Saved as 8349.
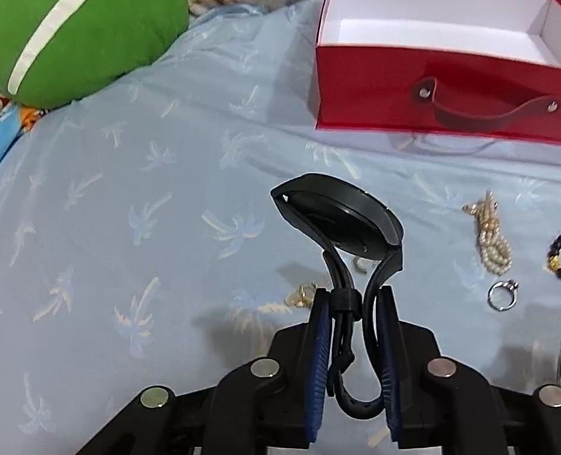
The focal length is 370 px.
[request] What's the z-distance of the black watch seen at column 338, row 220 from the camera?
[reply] Roughly 5.1 inches
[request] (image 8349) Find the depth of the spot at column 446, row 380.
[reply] Roughly 2.6 inches
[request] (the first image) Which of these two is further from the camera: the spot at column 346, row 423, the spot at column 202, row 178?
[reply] The spot at column 202, row 178
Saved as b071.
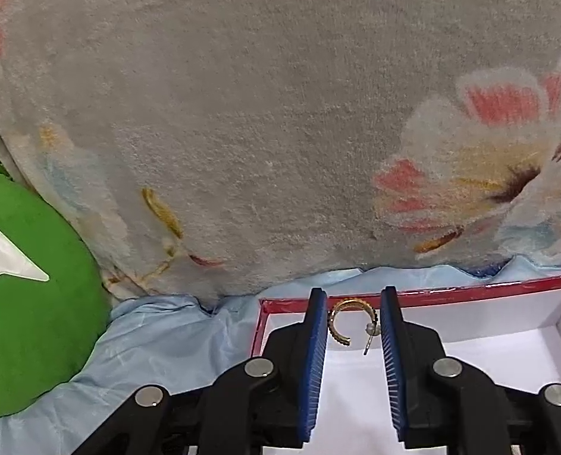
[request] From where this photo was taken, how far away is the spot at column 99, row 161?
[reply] Roughly 13.5 inches
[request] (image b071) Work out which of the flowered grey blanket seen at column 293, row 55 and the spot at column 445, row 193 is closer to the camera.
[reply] The flowered grey blanket seen at column 293, row 55
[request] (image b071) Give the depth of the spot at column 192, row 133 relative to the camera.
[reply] Roughly 12.1 inches
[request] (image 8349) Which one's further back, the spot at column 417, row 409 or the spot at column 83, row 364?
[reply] The spot at column 83, row 364
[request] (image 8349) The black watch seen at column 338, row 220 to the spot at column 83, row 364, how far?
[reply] Roughly 8.5 inches
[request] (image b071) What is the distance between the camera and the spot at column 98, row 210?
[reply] Roughly 15.6 inches
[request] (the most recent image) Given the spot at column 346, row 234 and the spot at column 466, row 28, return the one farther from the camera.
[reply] The spot at column 346, row 234
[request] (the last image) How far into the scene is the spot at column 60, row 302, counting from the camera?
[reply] Roughly 16.3 inches
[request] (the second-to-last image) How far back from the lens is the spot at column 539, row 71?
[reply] Roughly 9.3 inches
